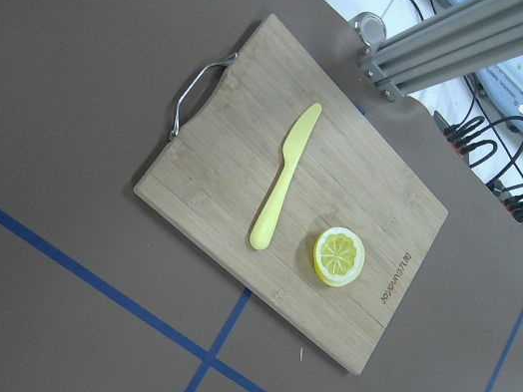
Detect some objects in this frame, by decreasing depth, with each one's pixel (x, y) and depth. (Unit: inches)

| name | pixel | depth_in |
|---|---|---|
| yellow lemon half | [338, 253] | 19.4 |
| yellow knife | [293, 146] | 19.3 |
| wooden cutting board | [212, 181] | 17.9 |

